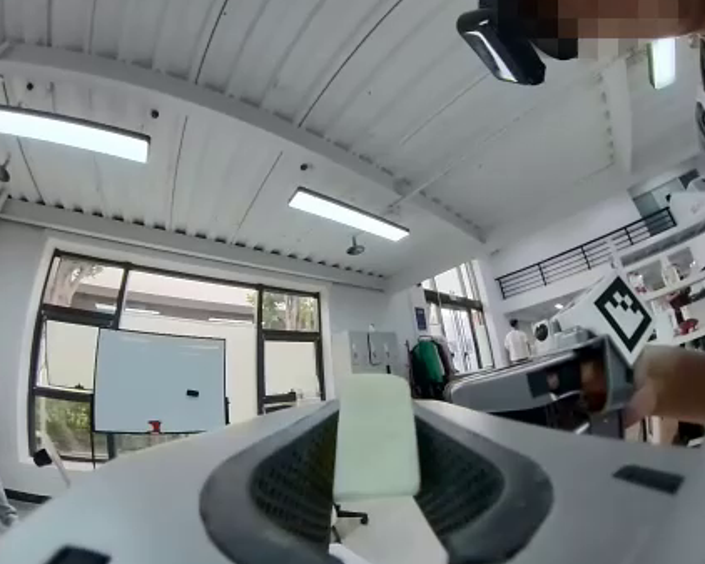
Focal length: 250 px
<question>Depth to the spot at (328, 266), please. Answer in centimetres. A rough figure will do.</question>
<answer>Roughly 387 centimetres</answer>
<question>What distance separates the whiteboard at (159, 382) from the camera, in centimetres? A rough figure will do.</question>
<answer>Roughly 188 centimetres</answer>
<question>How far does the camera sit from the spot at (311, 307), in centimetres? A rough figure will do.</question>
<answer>Roughly 389 centimetres</answer>
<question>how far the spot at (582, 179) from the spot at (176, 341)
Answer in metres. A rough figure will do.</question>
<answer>Roughly 4.63 metres</answer>
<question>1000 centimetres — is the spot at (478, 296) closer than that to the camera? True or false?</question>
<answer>True</answer>
